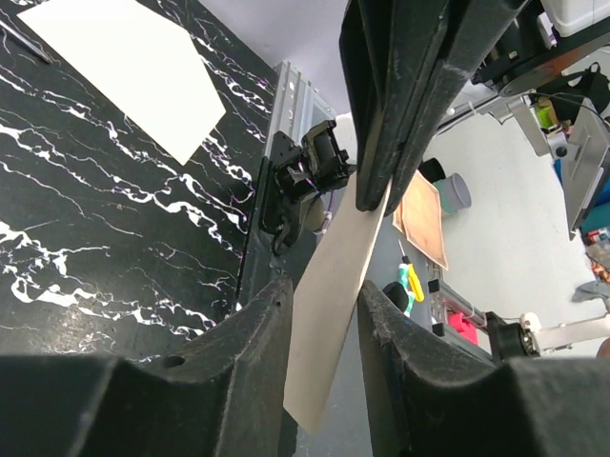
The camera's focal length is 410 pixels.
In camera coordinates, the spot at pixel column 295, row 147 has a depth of 71.5 cm.
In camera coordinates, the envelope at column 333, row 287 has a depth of 14.8 cm.
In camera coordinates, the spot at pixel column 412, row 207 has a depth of 99.1 cm.
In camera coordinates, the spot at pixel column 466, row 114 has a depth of 82.4 cm.
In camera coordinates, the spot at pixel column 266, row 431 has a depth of 8.5 cm.
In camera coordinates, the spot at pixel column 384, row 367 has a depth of 6.9 cm.
